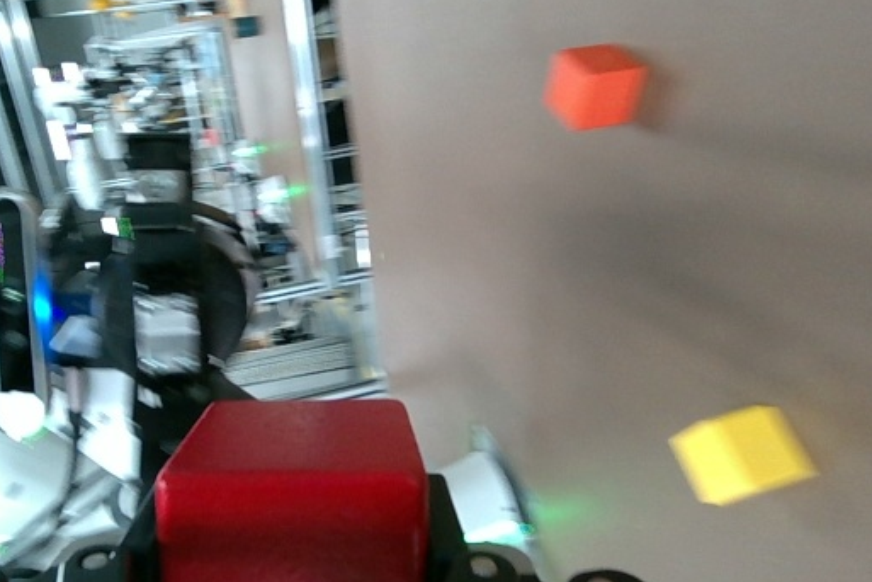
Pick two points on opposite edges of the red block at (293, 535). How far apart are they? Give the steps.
Real size ≈ 5.0 cm
Opposite edges: (158, 535), (425, 535)
Apparent size = 425 - 158 = 267 px
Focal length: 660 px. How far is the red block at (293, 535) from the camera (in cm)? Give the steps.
Distance from the camera = focal length * real size / apparent size = 660 * 5.0 / 267 = 12.4 cm
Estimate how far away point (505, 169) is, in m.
0.78
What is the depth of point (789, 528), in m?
0.46
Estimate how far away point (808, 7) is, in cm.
37.1
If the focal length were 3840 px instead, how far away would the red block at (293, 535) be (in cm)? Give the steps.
Distance from the camera = focal length * real size / apparent size = 3840 * 5.0 / 267 = 71.9 cm
